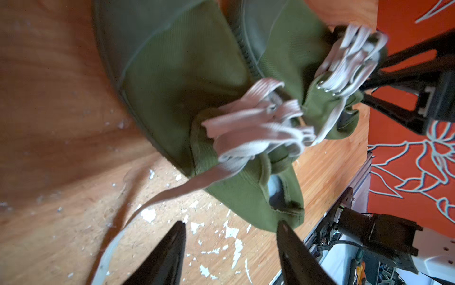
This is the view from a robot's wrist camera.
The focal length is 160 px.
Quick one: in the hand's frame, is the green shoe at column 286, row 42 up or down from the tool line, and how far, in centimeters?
Up 9.6 cm.

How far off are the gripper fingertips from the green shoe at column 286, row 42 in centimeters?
16.3 cm.

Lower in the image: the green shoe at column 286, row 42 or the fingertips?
The fingertips.

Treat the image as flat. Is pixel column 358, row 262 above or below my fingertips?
Below.

